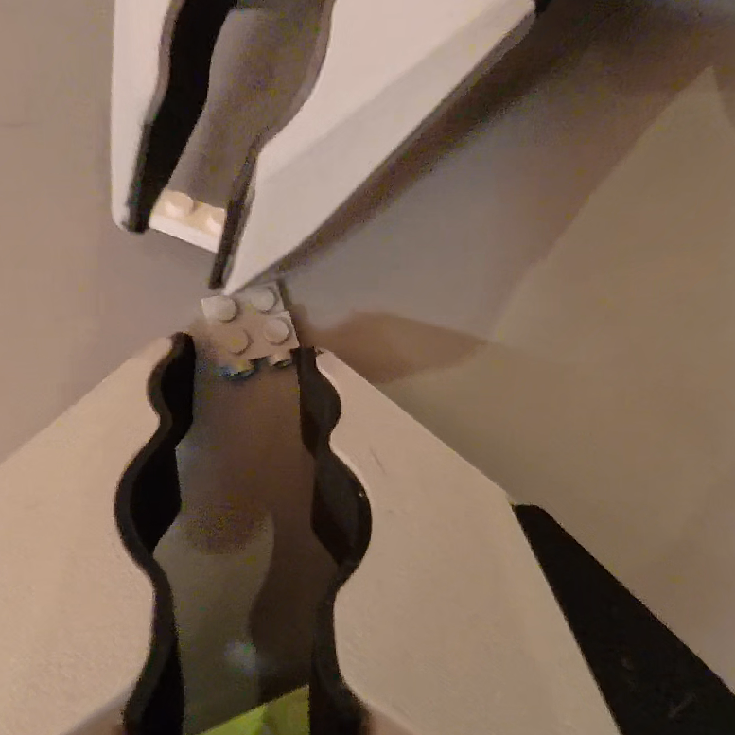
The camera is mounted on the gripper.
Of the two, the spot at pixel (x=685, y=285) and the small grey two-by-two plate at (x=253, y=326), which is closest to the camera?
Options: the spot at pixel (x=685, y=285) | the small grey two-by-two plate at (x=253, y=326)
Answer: the small grey two-by-two plate at (x=253, y=326)
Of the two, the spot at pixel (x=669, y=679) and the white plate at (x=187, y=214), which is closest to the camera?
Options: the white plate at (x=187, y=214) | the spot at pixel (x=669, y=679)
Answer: the spot at pixel (x=669, y=679)
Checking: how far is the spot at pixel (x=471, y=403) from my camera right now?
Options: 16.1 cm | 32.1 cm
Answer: 16.1 cm
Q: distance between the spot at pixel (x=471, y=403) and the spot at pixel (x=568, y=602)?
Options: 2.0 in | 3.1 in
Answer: 3.1 in
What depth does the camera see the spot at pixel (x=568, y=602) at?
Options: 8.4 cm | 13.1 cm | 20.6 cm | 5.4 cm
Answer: 8.4 cm
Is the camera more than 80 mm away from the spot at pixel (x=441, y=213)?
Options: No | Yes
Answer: Yes
